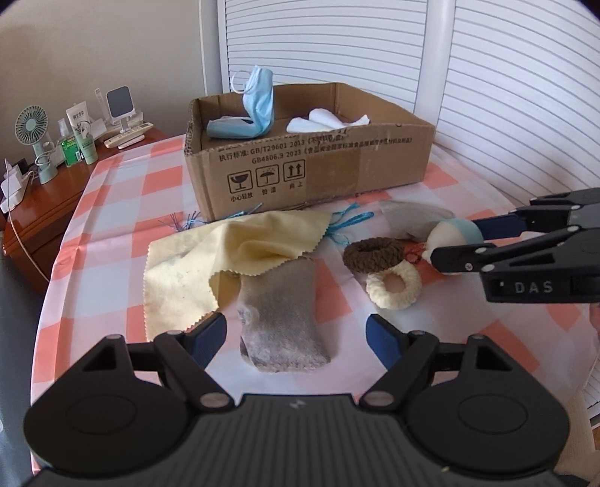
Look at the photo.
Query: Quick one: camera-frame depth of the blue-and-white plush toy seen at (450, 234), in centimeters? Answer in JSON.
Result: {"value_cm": 18.2}
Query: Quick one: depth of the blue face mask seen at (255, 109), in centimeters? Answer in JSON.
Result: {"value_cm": 33.2}
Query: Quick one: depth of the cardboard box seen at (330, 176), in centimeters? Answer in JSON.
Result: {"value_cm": 25.8}
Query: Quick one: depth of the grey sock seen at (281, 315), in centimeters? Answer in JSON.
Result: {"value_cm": 16.7}
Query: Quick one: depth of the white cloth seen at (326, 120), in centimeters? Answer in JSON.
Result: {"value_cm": 37.5}
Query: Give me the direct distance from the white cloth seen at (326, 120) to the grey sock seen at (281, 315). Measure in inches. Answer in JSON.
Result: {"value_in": 12.4}
